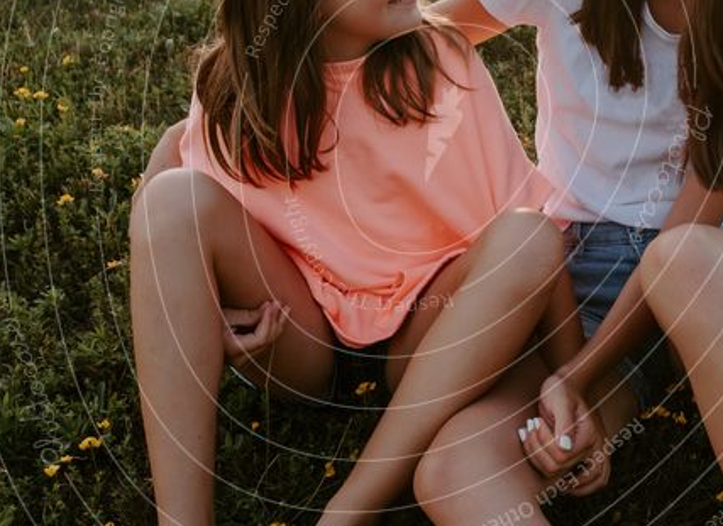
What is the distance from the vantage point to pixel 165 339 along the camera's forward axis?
2.32 m

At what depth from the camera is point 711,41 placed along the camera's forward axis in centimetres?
237

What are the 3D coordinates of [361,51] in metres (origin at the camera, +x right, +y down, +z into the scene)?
(0.00, -0.41, 2.55)

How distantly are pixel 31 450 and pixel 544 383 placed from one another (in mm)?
1046

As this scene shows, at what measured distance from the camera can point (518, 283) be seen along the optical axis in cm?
223

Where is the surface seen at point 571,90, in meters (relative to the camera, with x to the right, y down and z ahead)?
(0.42, -0.34, 2.60)

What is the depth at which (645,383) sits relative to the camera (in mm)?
2462

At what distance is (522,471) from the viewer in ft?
7.31

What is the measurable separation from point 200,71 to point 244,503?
0.84 meters

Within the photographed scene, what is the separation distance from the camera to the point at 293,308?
2501mm

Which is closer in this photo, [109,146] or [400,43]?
[400,43]

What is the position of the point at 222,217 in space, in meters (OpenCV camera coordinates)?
(-0.25, -0.08, 2.38)

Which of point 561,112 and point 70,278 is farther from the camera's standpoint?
point 70,278

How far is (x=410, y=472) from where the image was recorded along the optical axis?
2321mm

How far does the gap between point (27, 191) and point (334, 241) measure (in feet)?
3.80

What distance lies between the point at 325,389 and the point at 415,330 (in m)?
0.31

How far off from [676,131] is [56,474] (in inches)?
53.6

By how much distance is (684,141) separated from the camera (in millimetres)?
2514

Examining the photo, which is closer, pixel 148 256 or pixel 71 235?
pixel 148 256

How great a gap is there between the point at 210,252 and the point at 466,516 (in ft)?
2.12

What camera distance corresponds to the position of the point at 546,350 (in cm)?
244
